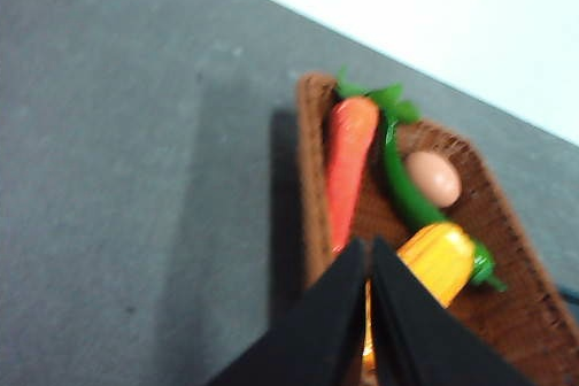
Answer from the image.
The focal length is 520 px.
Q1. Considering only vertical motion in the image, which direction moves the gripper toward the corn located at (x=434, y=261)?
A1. down

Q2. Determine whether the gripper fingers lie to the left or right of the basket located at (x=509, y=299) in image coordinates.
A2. left

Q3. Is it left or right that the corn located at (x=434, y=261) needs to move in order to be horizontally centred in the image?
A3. left

